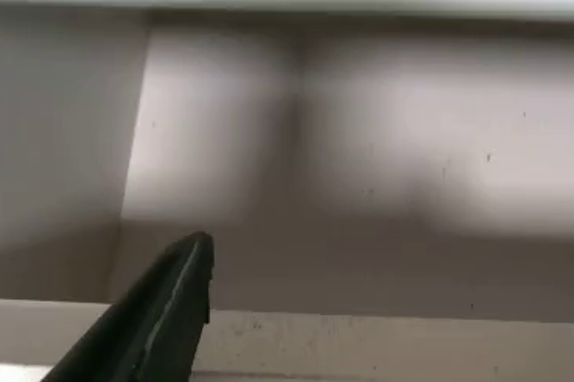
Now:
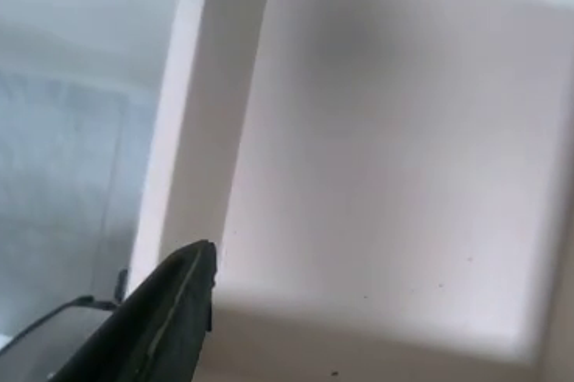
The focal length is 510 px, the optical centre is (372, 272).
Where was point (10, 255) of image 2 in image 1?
out of view
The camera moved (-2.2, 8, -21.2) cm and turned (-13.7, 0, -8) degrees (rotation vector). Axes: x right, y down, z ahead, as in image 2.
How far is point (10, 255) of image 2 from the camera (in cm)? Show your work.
Same point in image 1: out of view, so can't triangulate
Estimated depth ≈ 88.2 cm
